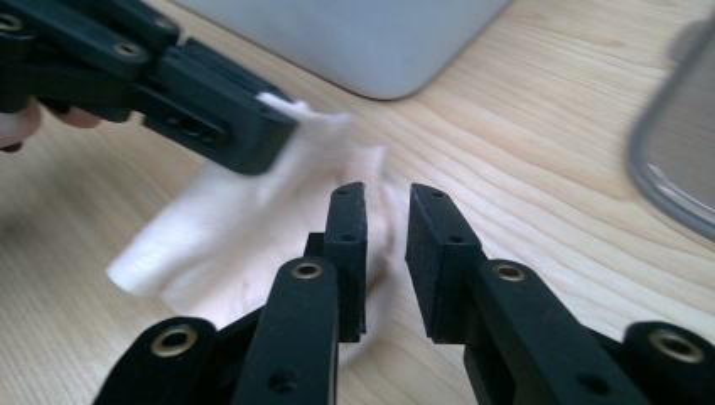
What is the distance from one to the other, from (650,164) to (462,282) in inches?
5.88

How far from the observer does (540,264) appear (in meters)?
0.146

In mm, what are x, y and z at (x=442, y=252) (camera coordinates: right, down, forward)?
(16, 9, 67)

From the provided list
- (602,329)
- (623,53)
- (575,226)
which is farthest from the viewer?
(623,53)

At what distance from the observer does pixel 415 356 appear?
0.430ft

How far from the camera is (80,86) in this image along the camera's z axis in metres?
0.083

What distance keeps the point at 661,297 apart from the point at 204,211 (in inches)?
6.49

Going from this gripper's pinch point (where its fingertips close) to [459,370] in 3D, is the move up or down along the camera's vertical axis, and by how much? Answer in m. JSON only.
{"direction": "down", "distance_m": 0.052}

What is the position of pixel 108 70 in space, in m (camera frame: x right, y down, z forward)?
(-0.058, -0.031, 0.086)

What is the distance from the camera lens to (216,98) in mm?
100

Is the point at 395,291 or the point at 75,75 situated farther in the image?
the point at 395,291

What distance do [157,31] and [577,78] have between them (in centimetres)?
20.4

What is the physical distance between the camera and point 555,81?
0.657 feet

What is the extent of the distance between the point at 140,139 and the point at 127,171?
0.84 inches

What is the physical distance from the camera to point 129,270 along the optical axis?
0.109m

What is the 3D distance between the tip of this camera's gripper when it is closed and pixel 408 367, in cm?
5.5

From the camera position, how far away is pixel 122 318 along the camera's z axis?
14.5 centimetres

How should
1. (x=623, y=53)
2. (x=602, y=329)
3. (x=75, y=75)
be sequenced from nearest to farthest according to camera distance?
(x=75, y=75) → (x=602, y=329) → (x=623, y=53)

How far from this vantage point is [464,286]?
7.1 centimetres

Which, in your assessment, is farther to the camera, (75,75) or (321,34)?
(321,34)

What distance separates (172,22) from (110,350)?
12.1 cm

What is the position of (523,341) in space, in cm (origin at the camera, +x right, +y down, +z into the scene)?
(2.2, 1.9, 4.9)

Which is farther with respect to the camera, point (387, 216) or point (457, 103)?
point (457, 103)

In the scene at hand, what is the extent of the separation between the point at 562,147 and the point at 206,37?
0.730 ft

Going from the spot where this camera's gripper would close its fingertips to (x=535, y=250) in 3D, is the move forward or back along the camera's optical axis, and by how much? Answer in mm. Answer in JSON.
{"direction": "forward", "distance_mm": 37}

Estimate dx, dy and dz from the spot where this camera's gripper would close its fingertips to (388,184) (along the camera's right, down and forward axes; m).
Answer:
(0.005, -0.014, 0.053)

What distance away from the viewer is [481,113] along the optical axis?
0.190 metres
